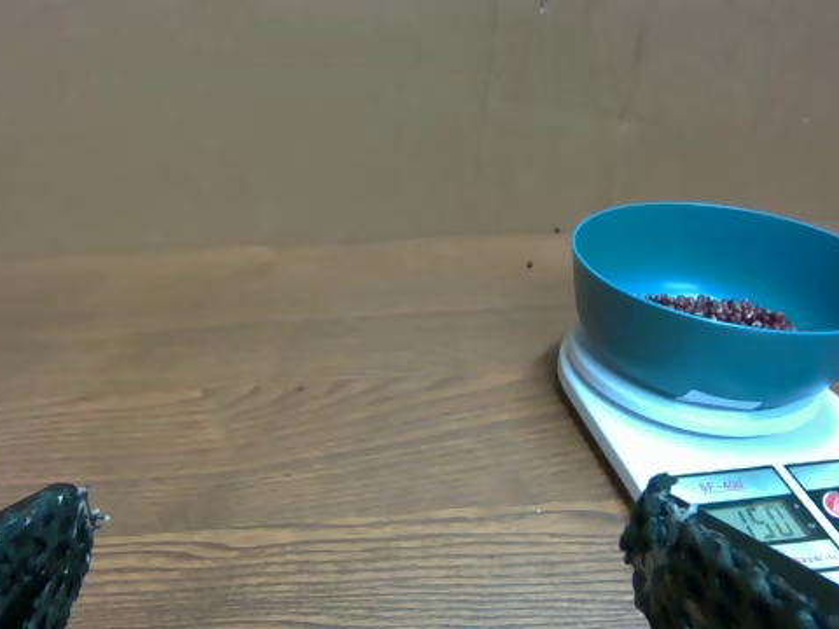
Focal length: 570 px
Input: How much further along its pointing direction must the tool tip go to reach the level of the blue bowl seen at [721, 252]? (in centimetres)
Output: 30.1 cm.
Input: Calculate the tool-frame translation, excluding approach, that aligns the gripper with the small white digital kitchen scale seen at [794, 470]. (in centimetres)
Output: Right 22.1 cm / down 12.8 cm.
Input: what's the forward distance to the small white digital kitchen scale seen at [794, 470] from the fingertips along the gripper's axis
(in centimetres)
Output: 15.5 cm.
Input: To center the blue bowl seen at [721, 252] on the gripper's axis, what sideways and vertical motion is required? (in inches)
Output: Right 9.6 in / down 2.4 in.
